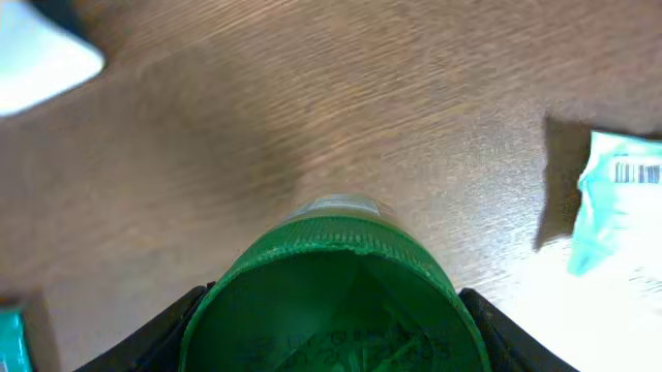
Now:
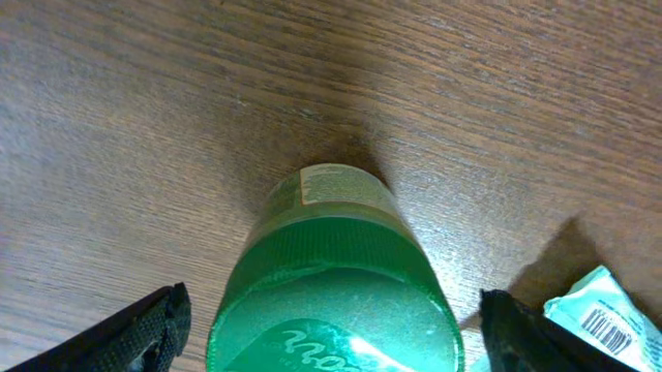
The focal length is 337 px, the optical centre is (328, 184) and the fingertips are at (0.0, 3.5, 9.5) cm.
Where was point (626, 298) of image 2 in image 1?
[634, 139]
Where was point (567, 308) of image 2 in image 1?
[595, 177]
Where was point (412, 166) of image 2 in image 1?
[408, 161]
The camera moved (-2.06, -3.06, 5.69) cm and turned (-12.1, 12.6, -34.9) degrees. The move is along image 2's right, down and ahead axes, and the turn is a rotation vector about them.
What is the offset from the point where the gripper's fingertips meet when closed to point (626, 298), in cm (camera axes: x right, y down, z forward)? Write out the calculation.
In image 1: (634, 139)
Lens distortion: small
Without the rotation = (634, 139) rotated by (12.1, -12.6, 34.9) degrees = (517, 220)
Disparity in x = 517 - 626 = -109 px
Pixels from centre = 517 - 328 = 189 px
Depth = (focal length × move right - pixels from centre × move ahead) / disparity = (337 × (-2.06) - 189 × 5.69) / (-109) = (-694.22 - 1075.41) / (-109) = -1769.63 / (-109) = 16.2 cm
Right of the camera ≈ 14.5 cm
Down from the camera ≈ 5.5 cm
From the fingertips = (right, down, depth) - fingertips = (14.5, 5.5, 16.2) - (0.0, 3.5, 9.5) = (14.5, 2.0, 6.7) cm
Between the fingers? no
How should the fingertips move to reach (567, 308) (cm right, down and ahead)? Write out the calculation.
In image 1: (595, 177)
Lens distortion: small
Without the rotation = (595, 177) rotated by (12.1, -12.6, 34.9) degrees = (474, 228)
Disparity in x = 474 - 567 = -93 px
Pixels from centre = 474 - 328 = 146 px
Depth = (focal length × move right - pixels from centre × move ahead) / disparity = (337 × (-2.06) - 146 × 5.69) / (-93) = (-694.22 - 830.74) / (-93) = -1524.96 / (-93) = 16.4 cm
Right of the camera ≈ 11.8 cm
Down from the camera ≈ 6.1 cm
From the fingertips = (right, down, depth) - fingertips = (11.8, 6.1, 16.4) - (0.0, 3.5, 9.5) = (11.8, 2.6, 6.9) cm
Between the fingers? no
